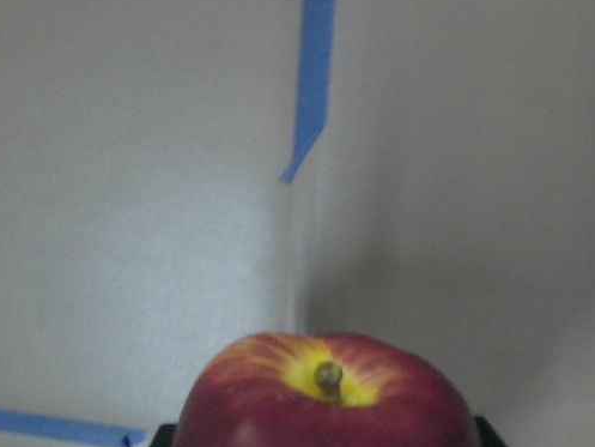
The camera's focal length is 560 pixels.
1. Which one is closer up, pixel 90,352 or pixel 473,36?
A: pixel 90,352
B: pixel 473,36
B: pixel 473,36
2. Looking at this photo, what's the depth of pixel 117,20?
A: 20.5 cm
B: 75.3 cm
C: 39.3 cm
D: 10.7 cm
A: 20.5 cm
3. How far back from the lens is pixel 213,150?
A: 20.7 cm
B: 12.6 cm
A: 20.7 cm
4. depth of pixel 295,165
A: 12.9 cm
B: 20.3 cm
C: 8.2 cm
B: 20.3 cm
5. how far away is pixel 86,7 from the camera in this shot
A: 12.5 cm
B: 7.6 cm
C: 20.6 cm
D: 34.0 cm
C: 20.6 cm
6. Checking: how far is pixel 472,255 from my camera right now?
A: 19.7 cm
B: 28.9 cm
A: 19.7 cm
